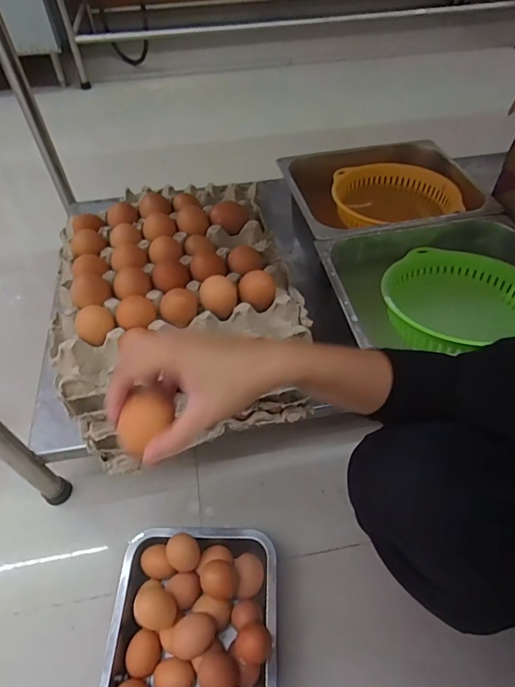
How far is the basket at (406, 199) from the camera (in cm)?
77.9
